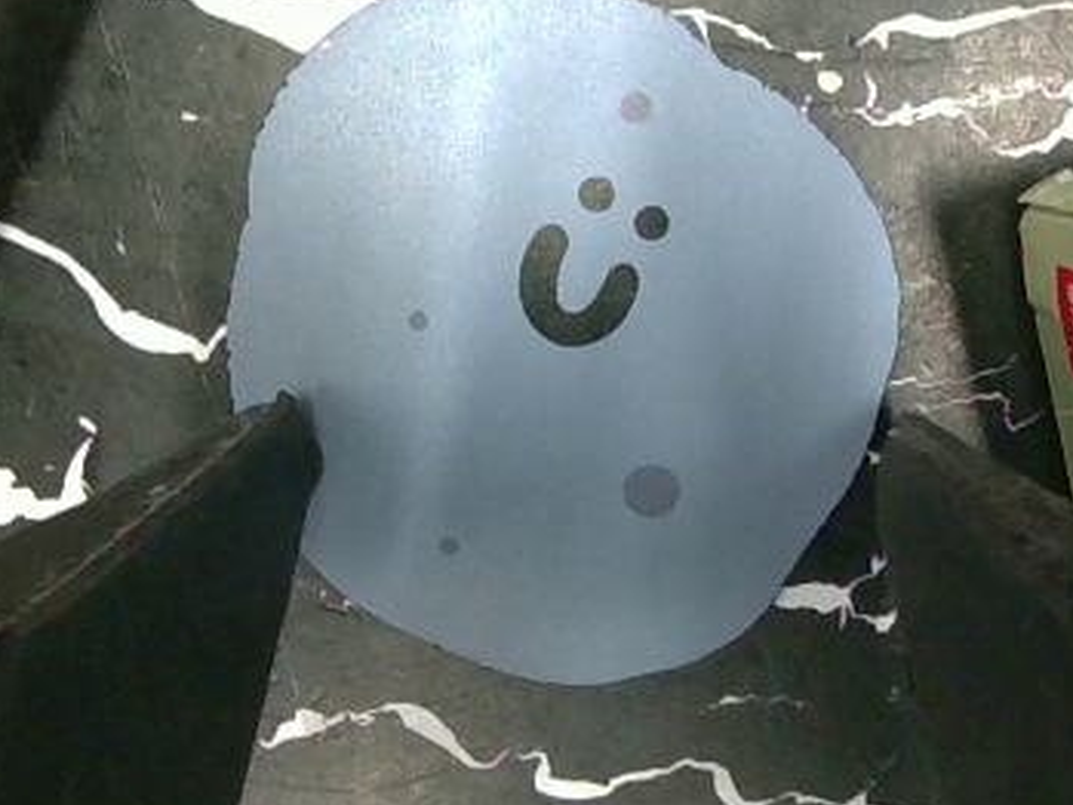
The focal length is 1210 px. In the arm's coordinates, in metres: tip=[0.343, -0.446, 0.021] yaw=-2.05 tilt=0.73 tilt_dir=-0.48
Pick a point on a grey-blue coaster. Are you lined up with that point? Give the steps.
Grey-blue coaster: pixel (570, 287)
Spot straight below the gripper: (584, 435)
Gap right in the image ≈ -0.001 m
Gap up in the image ≈ 0.019 m
Image right, in the arm's axes = (cos(yaw), sin(yaw)) = (cos(-2.05), sin(-2.05)) = (-0.461, -0.887)
Image up, in the arm's axes = (-sin(yaw), cos(yaw)) = (0.887, -0.461)
Move = gap right × image right + gap up × image up = -0.001 × (-0.461, -0.887) + 0.019 × (0.887, -0.461) = (0.017, -0.008) m
Target = tip + move = (0.343, -0.446) + (0.017, -0.008) = (0.360, -0.454) m
Distance to move = √(0.017² + (-0.008)²) = 0.019 m
Lined up (within 0.02 m)? 0.019 < 0.02, so yes
